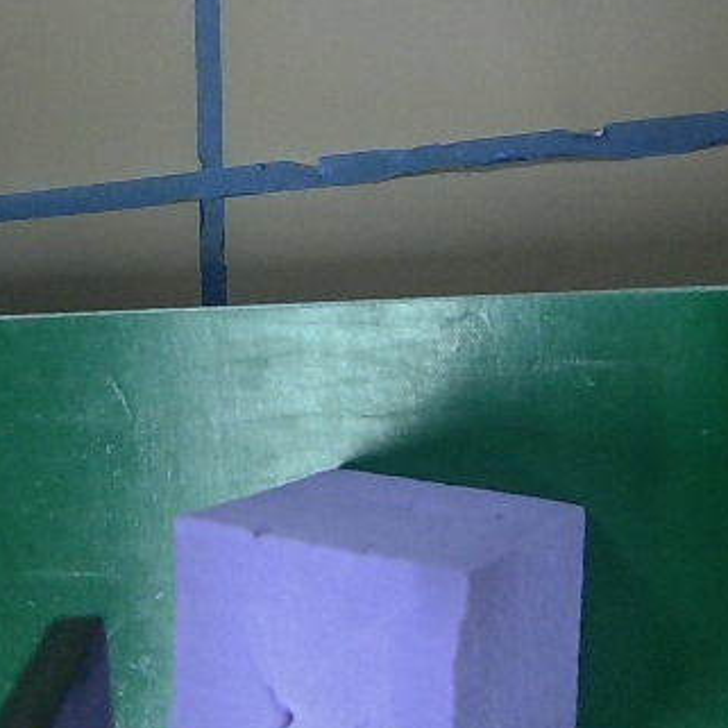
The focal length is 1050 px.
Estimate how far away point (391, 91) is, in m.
0.309
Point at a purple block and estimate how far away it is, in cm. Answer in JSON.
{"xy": [375, 665], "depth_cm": 16.5}
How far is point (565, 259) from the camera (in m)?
0.282
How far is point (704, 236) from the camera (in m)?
0.264
